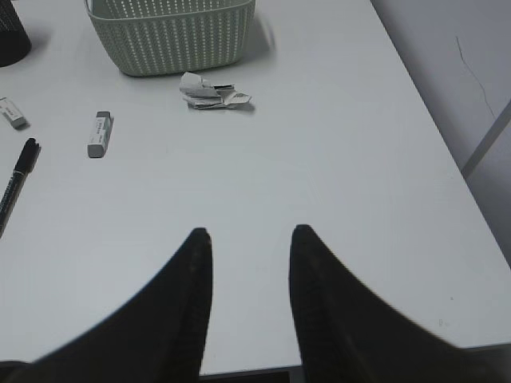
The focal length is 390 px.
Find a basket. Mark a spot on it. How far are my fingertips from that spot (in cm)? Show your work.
Where the fingertips would meet: pixel (253, 259), depth: about 12.1 cm
Basket: pixel (152, 37), depth: about 47.4 cm
Ahead = object depth - fingertip depth = 47.4 - 12.1 = 35.3 cm
Right of the fingertips: about -12.5 cm
Down from the fingertips: about -19.3 cm
Distance = sqrt(ahead^2 + right^2 + down^2) = sqrt(35.3^2 + (-12.5)^2 + (-19.3)^2) = 42.1 cm
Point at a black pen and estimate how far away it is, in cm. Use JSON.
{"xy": [24, 167], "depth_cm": 42.1}
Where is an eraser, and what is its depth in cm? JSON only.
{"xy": [100, 136], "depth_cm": 44.7}
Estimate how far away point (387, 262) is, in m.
0.372
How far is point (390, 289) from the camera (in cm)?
35.7
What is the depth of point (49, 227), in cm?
38.7
